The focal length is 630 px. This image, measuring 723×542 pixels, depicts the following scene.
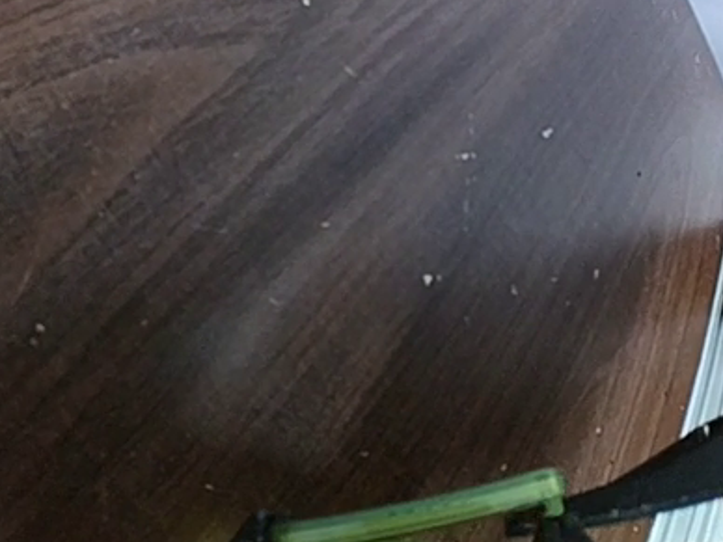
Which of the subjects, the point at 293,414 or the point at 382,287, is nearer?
the point at 293,414

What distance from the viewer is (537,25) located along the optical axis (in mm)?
263

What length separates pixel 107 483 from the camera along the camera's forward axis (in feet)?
0.380

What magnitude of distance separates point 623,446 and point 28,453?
23.6 centimetres

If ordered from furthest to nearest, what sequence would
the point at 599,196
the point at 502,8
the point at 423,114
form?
the point at 599,196
the point at 502,8
the point at 423,114

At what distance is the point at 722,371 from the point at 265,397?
0.333 metres

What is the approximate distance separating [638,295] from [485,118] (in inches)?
5.14

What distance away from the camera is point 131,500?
4.67 inches

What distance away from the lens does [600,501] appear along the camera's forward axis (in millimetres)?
124

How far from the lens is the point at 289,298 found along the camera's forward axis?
0.153 metres

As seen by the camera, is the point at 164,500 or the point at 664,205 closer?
the point at 164,500

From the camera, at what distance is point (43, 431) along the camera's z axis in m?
0.109

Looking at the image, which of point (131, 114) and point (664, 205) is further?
point (664, 205)

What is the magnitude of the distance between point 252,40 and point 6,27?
6.5 cm

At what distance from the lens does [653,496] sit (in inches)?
4.69

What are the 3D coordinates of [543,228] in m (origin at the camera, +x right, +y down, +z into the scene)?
(0.070, -0.016, 0.234)

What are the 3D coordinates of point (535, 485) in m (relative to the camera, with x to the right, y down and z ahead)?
(0.023, 0.029, 0.078)

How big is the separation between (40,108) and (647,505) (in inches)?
6.03

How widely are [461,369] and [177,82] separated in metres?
0.117

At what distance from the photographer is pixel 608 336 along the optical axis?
0.259 metres

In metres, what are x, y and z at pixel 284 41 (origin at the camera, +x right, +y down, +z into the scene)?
(-0.022, -0.063, 0.164)

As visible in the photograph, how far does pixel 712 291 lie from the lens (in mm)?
371

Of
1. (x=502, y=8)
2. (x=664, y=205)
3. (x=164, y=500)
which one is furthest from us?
(x=664, y=205)
